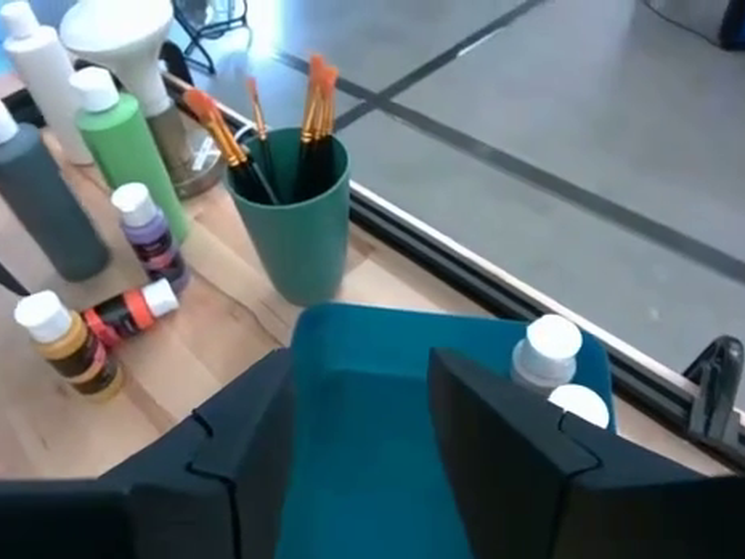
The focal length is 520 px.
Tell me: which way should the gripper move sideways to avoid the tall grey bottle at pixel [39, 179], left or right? Right.
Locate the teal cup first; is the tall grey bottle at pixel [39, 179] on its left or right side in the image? Left.
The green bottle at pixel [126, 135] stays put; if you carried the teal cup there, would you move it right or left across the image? Left.
